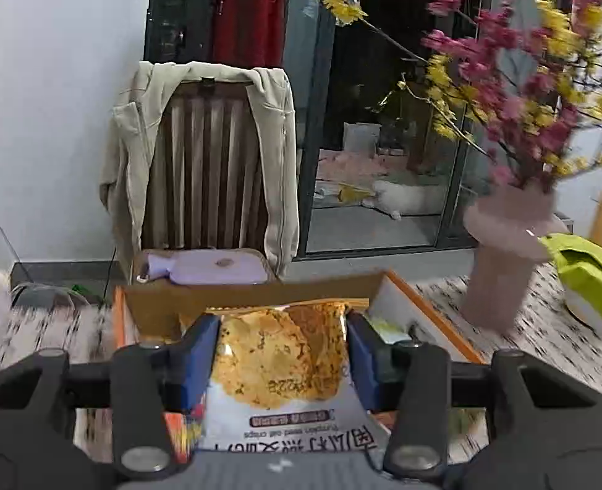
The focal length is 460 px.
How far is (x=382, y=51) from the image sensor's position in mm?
3566

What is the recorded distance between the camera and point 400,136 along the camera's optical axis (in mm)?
3846

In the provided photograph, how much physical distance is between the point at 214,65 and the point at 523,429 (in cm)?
120.6

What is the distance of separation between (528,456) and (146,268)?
1.132m

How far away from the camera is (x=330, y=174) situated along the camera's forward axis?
3.318 metres

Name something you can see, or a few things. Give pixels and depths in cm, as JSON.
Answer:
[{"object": "orange-and-white crisp packet", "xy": [283, 372], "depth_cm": 13.5}, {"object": "orange cardboard snack box", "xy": [420, 318], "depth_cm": 49.8}]

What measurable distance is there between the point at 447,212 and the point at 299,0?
54.53 inches

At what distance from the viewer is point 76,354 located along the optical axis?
0.439m

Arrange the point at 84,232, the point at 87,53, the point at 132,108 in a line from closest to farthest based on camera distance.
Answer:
the point at 132,108
the point at 87,53
the point at 84,232

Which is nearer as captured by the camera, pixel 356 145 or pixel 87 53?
pixel 87 53

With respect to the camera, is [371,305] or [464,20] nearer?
[371,305]

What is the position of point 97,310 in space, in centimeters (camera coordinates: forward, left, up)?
(51.5, 24.3, -8.2)

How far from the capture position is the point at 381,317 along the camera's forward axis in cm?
55.3

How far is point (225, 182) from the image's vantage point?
4.134ft

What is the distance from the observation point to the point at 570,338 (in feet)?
1.887

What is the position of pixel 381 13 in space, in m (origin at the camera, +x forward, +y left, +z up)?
(3.215, -0.640, 1.768)

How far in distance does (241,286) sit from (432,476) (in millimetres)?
446

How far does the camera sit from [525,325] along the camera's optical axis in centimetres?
59.8
